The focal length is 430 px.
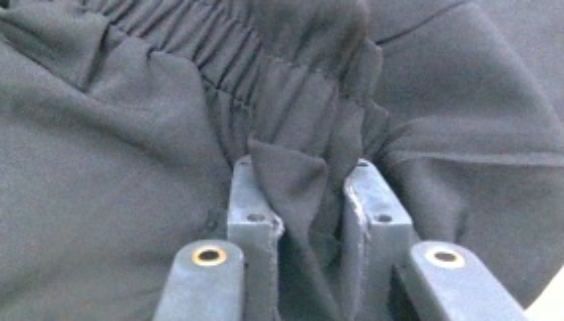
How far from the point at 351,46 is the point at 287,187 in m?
0.032

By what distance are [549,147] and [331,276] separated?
6.9 cm

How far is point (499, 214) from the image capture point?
0.104m

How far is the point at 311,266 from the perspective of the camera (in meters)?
0.085

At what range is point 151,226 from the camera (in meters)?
0.096

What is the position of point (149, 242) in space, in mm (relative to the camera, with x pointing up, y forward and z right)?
(-18, 95, -30)

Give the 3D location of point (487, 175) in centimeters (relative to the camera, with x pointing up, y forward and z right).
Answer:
(-0.4, 10.5, 4.9)

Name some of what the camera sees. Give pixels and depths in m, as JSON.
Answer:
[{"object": "waistband", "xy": [240, 16], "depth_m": 0.110}]

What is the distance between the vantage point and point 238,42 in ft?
0.365

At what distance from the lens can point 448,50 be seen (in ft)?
0.409

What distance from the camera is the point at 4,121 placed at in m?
0.102

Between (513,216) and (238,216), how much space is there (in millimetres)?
68

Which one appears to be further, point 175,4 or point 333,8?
point 175,4

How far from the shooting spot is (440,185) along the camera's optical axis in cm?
10.2

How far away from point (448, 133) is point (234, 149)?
0.058 m

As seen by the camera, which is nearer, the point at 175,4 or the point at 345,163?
the point at 345,163

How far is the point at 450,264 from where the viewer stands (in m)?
0.069
